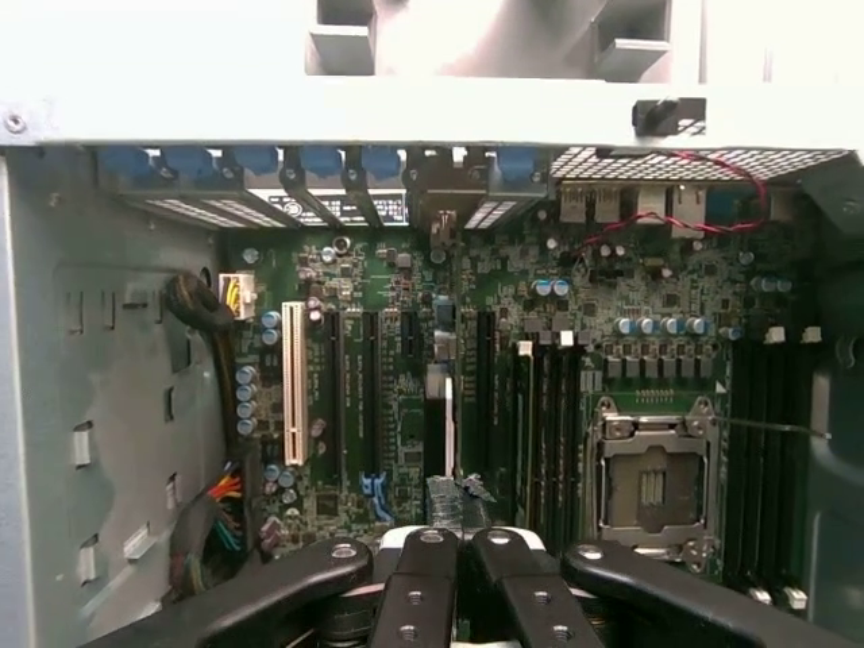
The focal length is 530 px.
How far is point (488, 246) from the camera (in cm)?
28.7
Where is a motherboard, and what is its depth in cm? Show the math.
Location: (517, 357)
Endpoints: (237, 364), (733, 391)
Apparent size = √((733 - 237)² + (391 - 364)²) = 497 px
Actual size ≈ 27.5 cm
Distance from the camera = focal length · actual size / apparent size = 530 · 27.5 / 497 = 29.3 cm
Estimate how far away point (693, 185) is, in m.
0.26
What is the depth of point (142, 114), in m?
0.13
